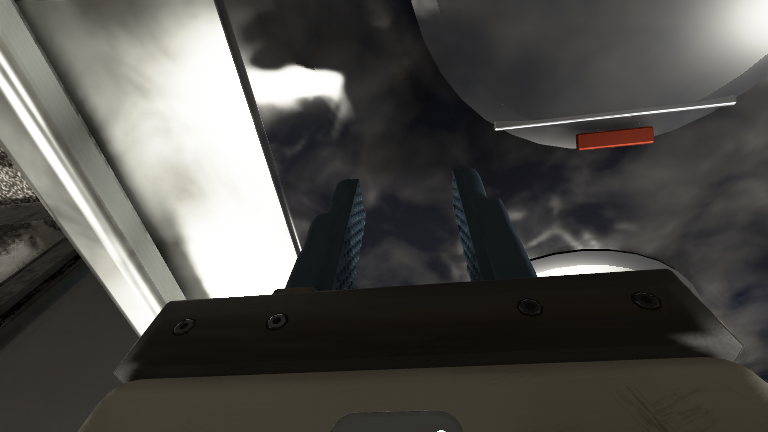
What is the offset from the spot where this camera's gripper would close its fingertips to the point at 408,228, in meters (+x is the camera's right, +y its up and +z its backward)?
(0.004, -0.018, -0.053)

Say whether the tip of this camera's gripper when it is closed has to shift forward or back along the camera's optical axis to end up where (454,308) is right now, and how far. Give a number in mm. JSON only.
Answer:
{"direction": "back", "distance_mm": 93}

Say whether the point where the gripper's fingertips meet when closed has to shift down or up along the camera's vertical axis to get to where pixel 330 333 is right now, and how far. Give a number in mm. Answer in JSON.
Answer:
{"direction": "down", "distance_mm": 33}

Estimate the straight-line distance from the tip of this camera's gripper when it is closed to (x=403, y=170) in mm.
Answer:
36

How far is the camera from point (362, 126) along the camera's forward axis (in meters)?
0.185

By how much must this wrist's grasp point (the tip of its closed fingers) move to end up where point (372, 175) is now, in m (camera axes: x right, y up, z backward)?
(-0.017, 0.012, -0.036)

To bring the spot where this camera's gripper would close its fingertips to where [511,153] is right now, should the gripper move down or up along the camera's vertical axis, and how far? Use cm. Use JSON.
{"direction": "up", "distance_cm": 2.2}

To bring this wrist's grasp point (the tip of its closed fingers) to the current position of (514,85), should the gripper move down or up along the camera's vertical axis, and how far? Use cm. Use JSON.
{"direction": "up", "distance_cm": 5.0}

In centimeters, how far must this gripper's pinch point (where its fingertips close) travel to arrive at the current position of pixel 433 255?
7.6

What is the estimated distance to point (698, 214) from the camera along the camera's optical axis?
0.662 ft

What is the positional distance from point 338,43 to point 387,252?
0.122m

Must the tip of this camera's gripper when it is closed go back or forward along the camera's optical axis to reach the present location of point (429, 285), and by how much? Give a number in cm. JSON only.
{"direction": "back", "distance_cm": 8.6}

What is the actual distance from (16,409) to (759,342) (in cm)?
118.1

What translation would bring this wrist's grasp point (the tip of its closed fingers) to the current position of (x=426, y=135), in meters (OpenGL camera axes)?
(0.011, 0.031, -0.022)

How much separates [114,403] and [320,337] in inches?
1.42

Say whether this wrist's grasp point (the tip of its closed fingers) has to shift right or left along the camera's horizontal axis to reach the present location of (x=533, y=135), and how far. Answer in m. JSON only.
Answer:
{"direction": "right", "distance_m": 0.064}

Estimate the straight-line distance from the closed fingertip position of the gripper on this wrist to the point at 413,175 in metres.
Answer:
0.037

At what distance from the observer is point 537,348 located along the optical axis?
6.1 centimetres

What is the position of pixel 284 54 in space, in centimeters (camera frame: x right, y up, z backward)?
(-4.7, 7.6, -16.8)

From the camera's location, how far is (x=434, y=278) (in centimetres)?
23.7
